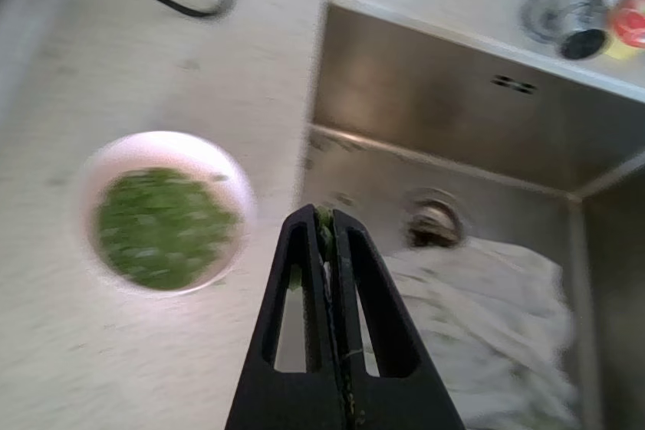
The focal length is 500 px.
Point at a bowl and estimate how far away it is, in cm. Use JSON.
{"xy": [154, 149], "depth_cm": 38.5}
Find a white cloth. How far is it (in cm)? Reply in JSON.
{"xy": [481, 291], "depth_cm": 68.3}
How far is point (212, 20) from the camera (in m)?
0.49
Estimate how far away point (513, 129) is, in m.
0.69
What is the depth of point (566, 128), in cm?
67.4
